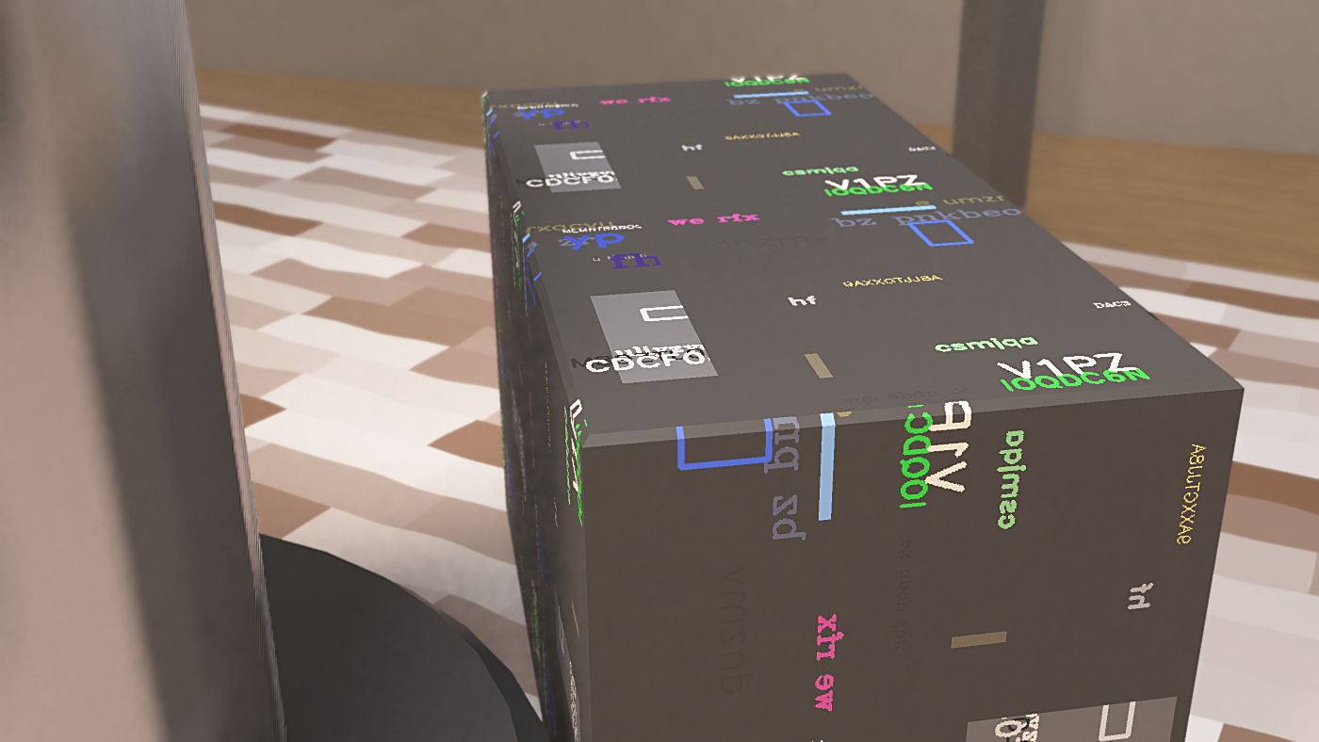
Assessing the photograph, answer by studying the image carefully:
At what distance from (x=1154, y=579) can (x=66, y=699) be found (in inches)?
3.85

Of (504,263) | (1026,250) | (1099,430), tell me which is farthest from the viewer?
(504,263)

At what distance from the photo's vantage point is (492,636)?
0.773ft

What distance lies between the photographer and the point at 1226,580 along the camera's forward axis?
0.248m

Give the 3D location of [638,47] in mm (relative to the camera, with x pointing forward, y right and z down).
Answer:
(3133, -45, -680)

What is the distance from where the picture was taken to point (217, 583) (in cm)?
12.6

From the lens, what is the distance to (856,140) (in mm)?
211

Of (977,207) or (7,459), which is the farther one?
(977,207)

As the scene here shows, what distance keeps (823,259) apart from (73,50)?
0.290 feet

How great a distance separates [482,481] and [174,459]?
0.540 ft

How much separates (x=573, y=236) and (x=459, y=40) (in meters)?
3.196

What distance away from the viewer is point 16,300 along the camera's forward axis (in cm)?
10.0

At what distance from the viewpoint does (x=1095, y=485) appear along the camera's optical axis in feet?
0.454

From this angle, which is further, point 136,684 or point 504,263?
point 504,263

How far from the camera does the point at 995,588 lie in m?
0.141

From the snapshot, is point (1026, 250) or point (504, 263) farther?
point (504, 263)

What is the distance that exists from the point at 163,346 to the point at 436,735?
6.1cm

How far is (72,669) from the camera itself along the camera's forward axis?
11.1 cm

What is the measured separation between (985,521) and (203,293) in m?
0.072

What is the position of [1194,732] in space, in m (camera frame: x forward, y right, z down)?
(0.212, 0.076, 0.051)

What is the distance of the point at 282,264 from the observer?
391 millimetres

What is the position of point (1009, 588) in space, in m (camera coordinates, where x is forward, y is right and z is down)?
(0.141, 0.033, 0.021)

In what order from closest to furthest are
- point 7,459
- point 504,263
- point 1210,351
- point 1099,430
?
1. point 7,459
2. point 1099,430
3. point 504,263
4. point 1210,351
